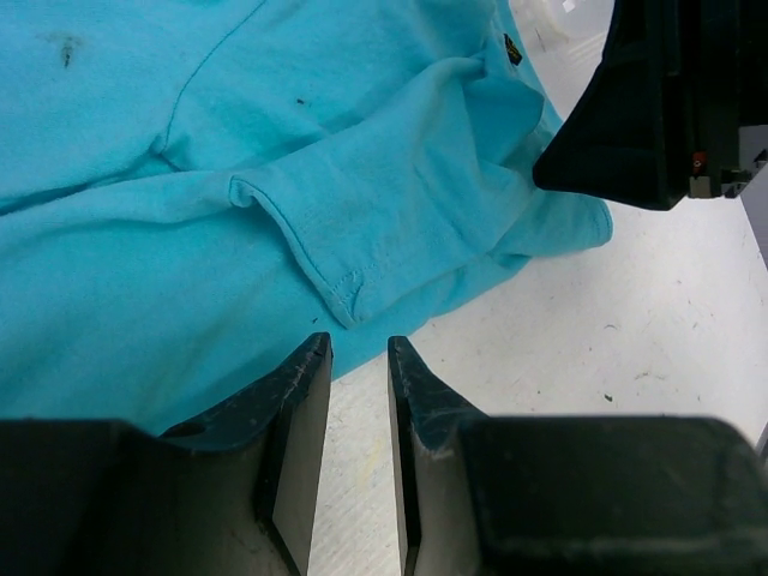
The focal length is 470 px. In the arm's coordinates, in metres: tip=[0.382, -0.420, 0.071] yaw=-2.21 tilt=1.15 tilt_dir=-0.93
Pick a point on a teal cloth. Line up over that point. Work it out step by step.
Teal cloth: at (238, 179)
Where the gripper would land: (300, 351)
Gap right in the image ≈ -0.036 m
Gap up in the image ≈ 0.054 m
Image right, in the arm's axes = (cos(yaw), sin(yaw)) = (cos(-2.21), sin(-2.21)) = (-0.597, -0.803)
Image up, in the arm's axes = (-sin(yaw), cos(yaw)) = (0.803, -0.597)
Move = gap right × image right + gap up × image up = -0.036 × (-0.597, -0.803) + 0.054 × (0.803, -0.597) = (0.065, -0.003) m
Target = tip + move = (0.382, -0.420) + (0.065, -0.003) = (0.447, -0.423) m
Distance to move = √(0.065² + (-0.003)²) = 0.065 m
Lined up before moving (within 0.02 m)? 0.065 ≥ 0.02, so no
